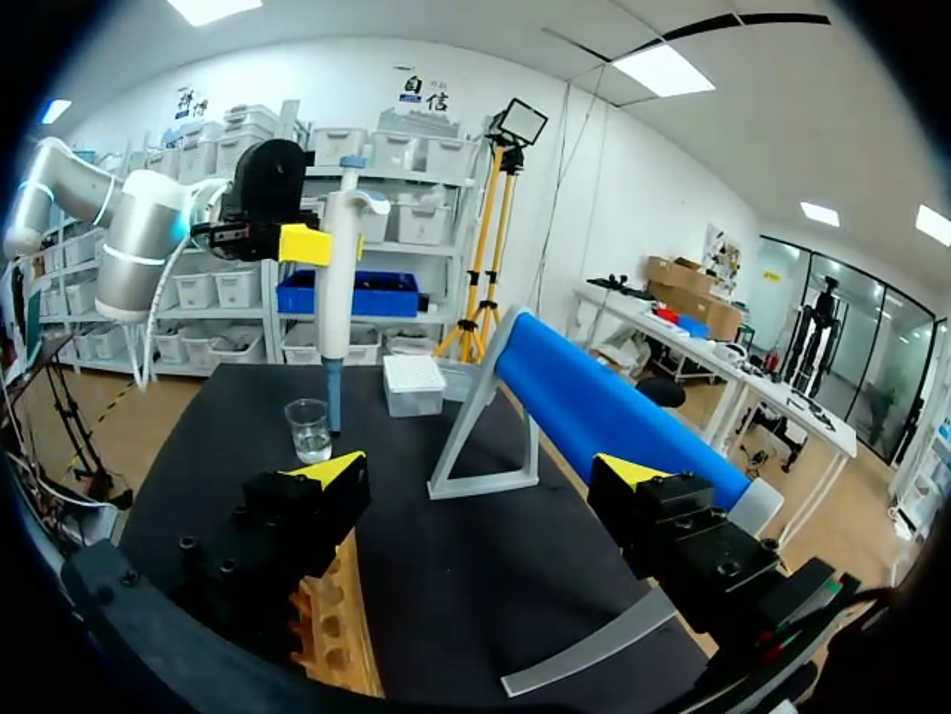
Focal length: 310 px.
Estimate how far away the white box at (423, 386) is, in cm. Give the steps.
True size ≈ 10.8 cm
Opposite edges: (385, 386), (445, 386)
Size in the image = 445 - 385 = 60 px
Depth = focal length * true size / size in the image = 310 * 10.8 / 60 = 55.8 cm
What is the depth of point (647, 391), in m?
1.297
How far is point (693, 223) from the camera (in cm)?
295.8
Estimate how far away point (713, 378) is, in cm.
292.7
